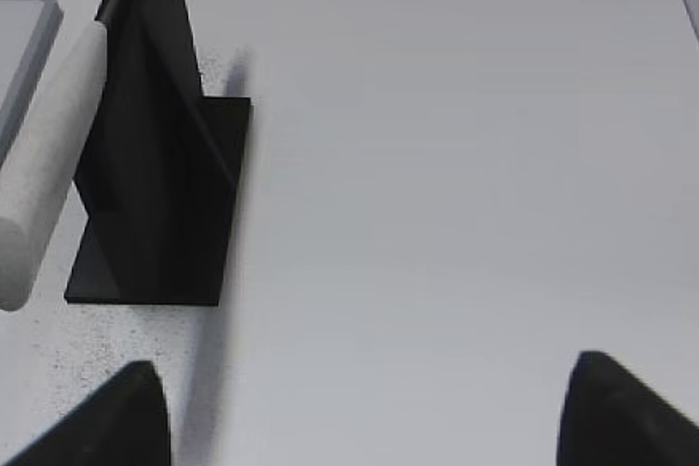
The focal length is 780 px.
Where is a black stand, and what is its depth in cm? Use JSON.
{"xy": [157, 177], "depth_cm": 38.7}
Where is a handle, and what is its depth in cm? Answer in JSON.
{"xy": [18, 221], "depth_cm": 25.4}
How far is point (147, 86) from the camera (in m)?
0.371
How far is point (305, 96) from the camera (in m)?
0.509
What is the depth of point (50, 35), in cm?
53.6
